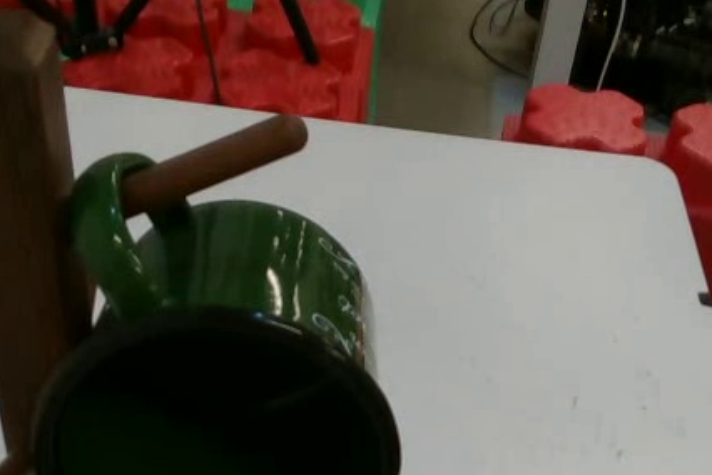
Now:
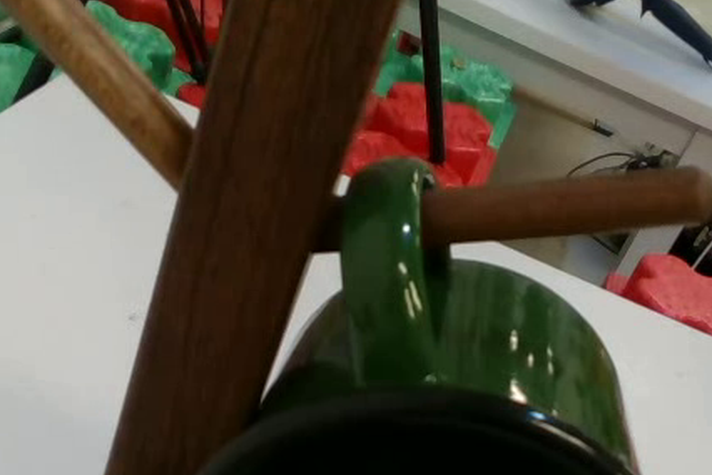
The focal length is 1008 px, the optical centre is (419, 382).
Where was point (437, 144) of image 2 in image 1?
[306, 46]
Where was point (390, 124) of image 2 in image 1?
[261, 37]
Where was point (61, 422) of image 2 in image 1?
hidden
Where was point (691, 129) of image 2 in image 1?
out of view
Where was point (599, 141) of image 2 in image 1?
out of view
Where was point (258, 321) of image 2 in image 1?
[48, 299]
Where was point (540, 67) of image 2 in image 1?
out of view
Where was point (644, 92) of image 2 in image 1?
out of view
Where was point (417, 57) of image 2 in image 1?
out of view
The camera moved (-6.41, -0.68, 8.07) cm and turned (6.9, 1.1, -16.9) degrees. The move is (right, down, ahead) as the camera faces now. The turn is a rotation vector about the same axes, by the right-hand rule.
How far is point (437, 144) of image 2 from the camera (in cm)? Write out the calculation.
In image 1: (306, 46)
Lens distortion: small
Corrected for the turn = (306, 46) rotated by (-6.9, -1.1, 16.9) degrees = (373, 154)
Shift in x = 373 − 437 = -64 px
Pixels from centre = 373 − 419 = -46 px
Depth = (focal length × move right − pixels from centre × move ahead) / shift = (1008 × (-6.41) − (-46) × 8.07) / (-64) = (-6461.28 − (-371.22)) / (-64) = -6090.06 / (-64) = 95.2 cm
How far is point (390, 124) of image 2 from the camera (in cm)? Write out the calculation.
In image 1: (261, 37)
Lens distortion: small
Corrected for the turn = (261, 37) rotated by (-6.9, -1.1, 16.9) degrees = (334, 133)
Shift in x = 334 − 390 = -56 px
Pixels from centre = 334 − 419 = -85 px
Depth = (focal length × move right − pixels from centre × move ahead) / shift = (1008 × (-6.41) − (-85) × 8.07) / (-56) = (-6461.28 − (-685.95)) / (-56) = -5775.33 / (-56) = 103.1 cm
